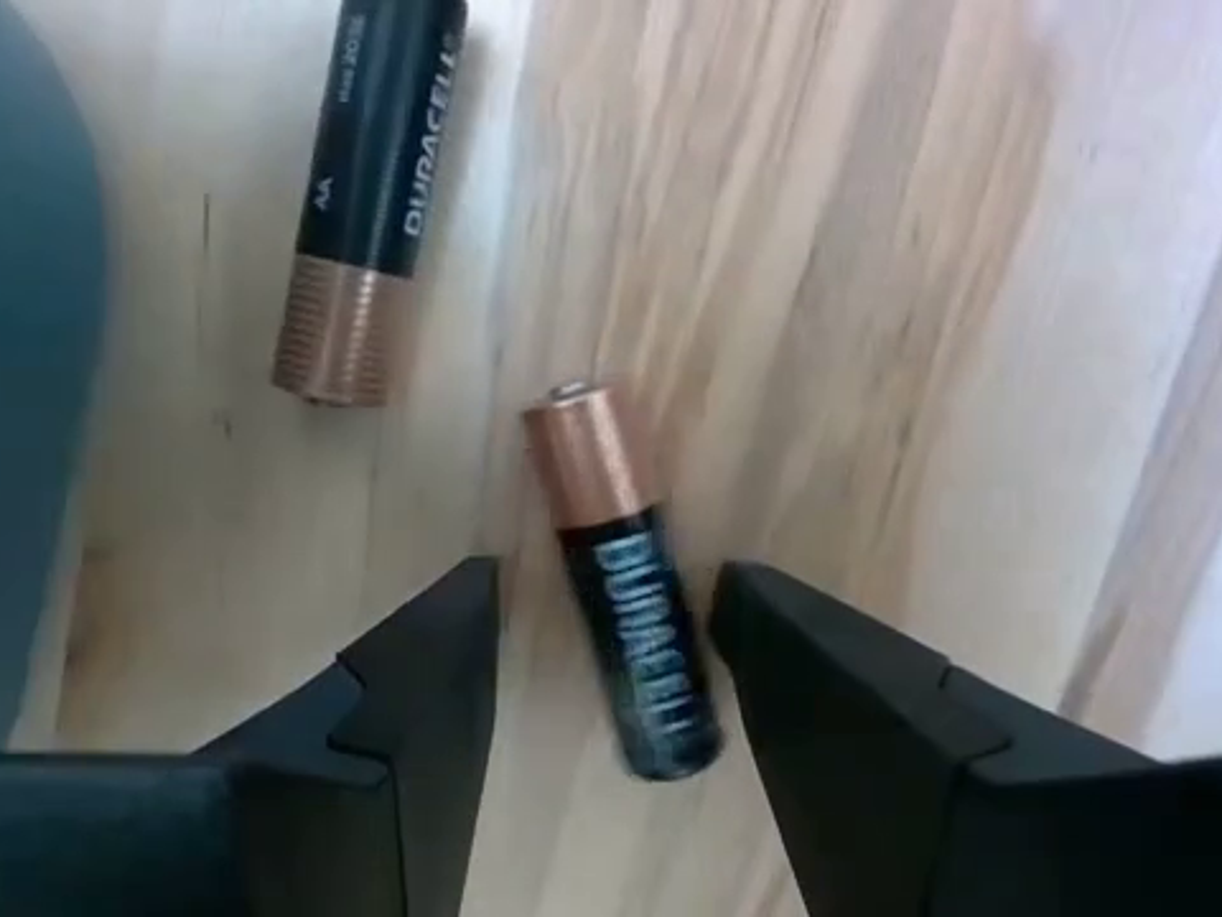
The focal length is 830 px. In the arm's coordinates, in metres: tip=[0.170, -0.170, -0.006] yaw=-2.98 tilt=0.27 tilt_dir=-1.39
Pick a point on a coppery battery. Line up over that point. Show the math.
Coppery battery: pixel (625, 584)
Spot straight below the gripper: (613, 611)
Gap right in the image: about 0.001 m
Gap up in the image: about 0.006 m
Image right, in the arm's axes = (cos(yaw), sin(yaw)) = (cos(-2.98), sin(-2.98)) = (-0.987, -0.161)
Image up, in the arm's axes = (-sin(yaw), cos(yaw)) = (0.161, -0.987)
Move = gap right * image right + gap up * image up = 0.001 * (-0.987, -0.161) + 0.006 * (0.161, -0.987) = (0.000, -0.006) m
Target = tip + move = (0.170, -0.170) + (0.000, -0.006) = (0.170, -0.176) m
Length of the move = sqrt(0.000^2 + (-0.006)^2) = 0.006 m
Lined up to begin with (within 0.02 m)? 0.006 < 0.02, so yes
